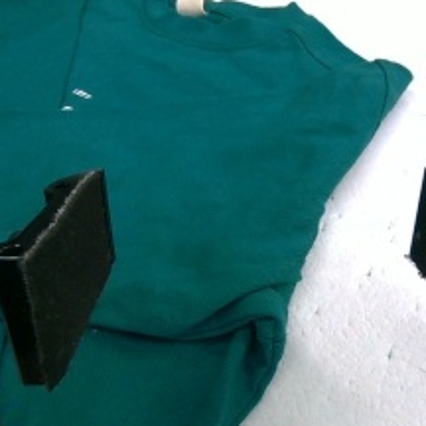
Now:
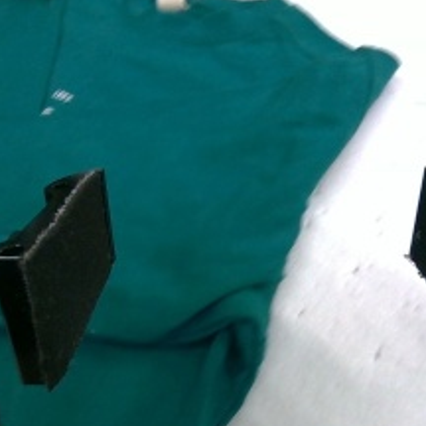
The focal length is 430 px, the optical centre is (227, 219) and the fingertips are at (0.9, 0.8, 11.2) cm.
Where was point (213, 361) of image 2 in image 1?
[234, 357]
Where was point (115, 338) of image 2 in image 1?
[137, 332]
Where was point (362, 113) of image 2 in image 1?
[378, 123]
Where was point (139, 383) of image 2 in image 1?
[159, 377]
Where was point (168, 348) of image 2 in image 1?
[188, 343]
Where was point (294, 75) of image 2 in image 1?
[311, 84]
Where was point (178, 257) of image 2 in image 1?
[199, 255]
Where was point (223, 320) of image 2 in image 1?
[245, 317]
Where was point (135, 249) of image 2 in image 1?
[155, 246]
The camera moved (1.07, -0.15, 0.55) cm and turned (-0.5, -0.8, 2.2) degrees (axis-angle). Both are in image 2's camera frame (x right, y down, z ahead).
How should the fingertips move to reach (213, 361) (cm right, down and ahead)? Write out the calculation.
Match in image 1: (234, 357)
Lens distortion: small
Without the rotation = (234, 357) rotated by (0.5, 0.8, -2.2) degrees = (245, 352)
Disparity in x = 245 - 213 = 32 px
Pixels from centre = 245 - 227 = 18 px
Depth = (focal length * move right - pixels from centre * move ahead) / disparity = (430 * 1.07 - 18 * 0.55) / 32 = (460.1 - 9.9) / 32 = 450.2 / 32 = 14.1 cm
Right of the camera = (x - centre x) * depth / focal length = (213 - 227) * 14.1 / 430 = -0.5 cm
Down from the camera = (y - centre y) * depth / focal length = (361 - 219) * 14.1 / 430 = 4.7 cm
From the fingertips = (right, down, depth) - fingertips = (-0.5, 4.7, 14.1) - (0.9, 0.8, 11.2) = (-1.4, 3.9, 2.9) cm
Between the fingers? no
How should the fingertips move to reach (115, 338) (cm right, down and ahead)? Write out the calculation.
Match in image 1: (137, 332)
Lens distortion: small
Without the rotation = (137, 332) rotated by (0.5, 0.8, -2.2) degrees = (148, 331)
Disparity in x = 148 - 115 = 33 px
Pixels from centre = 148 - 227 = -79 px
Depth = (focal length * move right - pixels from centre * move ahead) / disparity = (430 * 1.07 - (-79) * 0.55) / 33 = (460.1 - (-43.45)) / 33 = 503.55 / 33 = 15.3 cm
Right of the camera = (x - centre x) * depth / focal length = (115 - 227) * 15.3 / 430 = -4.0 cm
Down from the camera = (y - centre y) * depth / focal length = (338 - 219) * 15.3 / 430 = 4.2 cm
From the fingertips = (right, down, depth) - fingertips = (-4.0, 4.2, 15.3) - (0.9, 0.8, 11.2) = (-4.9, 3.4, 4.1) cm
Between the fingers? no
